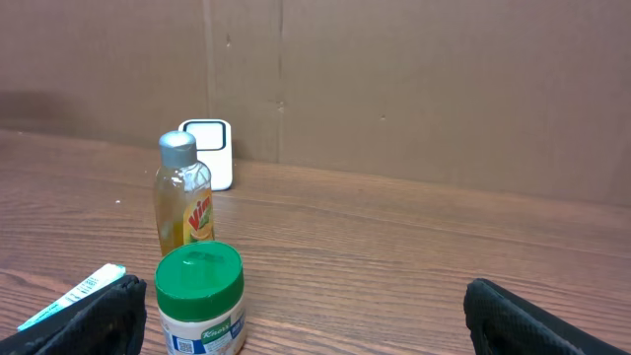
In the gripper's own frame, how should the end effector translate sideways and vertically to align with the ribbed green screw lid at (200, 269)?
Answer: Move 0.087 m to the left and 0.097 m down.
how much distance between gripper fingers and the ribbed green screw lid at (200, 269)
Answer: It's 0.178 m.
